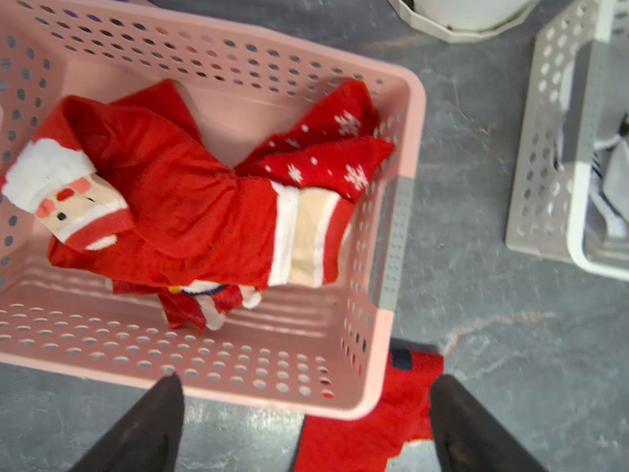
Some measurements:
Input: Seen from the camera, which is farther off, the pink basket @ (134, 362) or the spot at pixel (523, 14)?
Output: The spot at pixel (523, 14)
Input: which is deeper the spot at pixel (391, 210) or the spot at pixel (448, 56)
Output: The spot at pixel (448, 56)
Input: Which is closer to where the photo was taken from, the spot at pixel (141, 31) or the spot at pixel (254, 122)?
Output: The spot at pixel (141, 31)
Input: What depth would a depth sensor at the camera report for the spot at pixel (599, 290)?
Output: 31.6 centimetres
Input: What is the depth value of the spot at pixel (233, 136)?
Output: 27.7 centimetres
